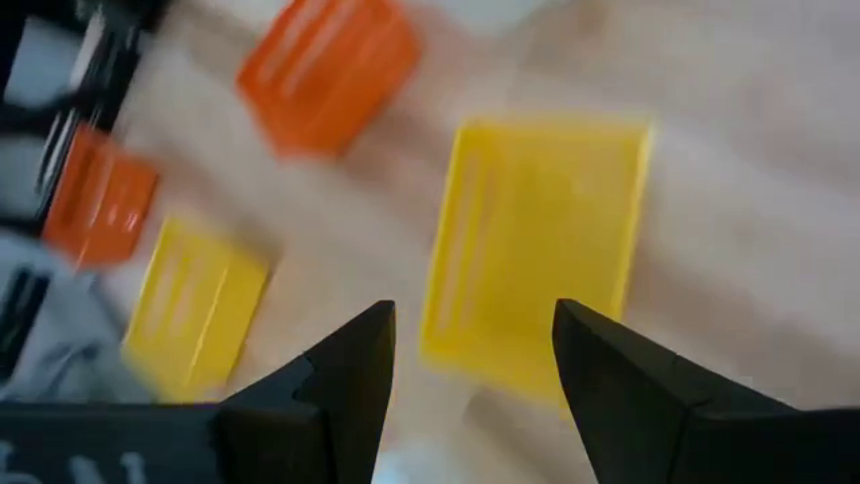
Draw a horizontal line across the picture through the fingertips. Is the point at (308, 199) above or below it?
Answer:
In the picture, the point at (308, 199) is above the fingertips.
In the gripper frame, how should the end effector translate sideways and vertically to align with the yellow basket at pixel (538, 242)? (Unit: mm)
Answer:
Go 60 mm right and 48 mm down.
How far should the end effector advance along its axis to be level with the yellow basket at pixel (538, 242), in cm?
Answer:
18.9 cm.
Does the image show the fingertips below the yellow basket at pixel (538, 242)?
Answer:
Yes.
